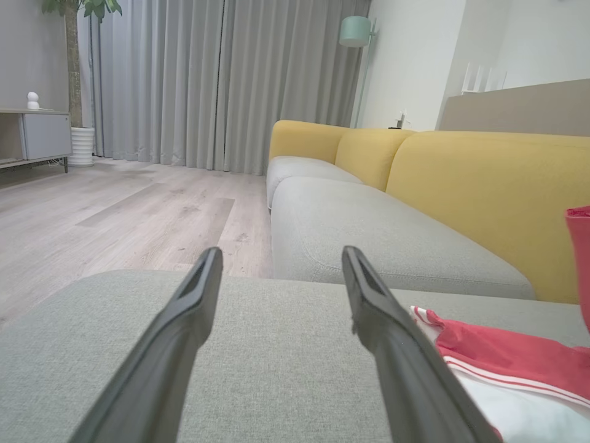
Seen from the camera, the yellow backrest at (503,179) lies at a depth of 88.8 centimetres.
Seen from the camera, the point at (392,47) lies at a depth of 265.3 centimetres.
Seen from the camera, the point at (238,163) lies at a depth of 365.4 centimetres.
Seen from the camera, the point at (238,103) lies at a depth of 346.8 centimetres.
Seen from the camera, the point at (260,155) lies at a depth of 366.1 centimetres.
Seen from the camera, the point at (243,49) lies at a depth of 331.4 centimetres.
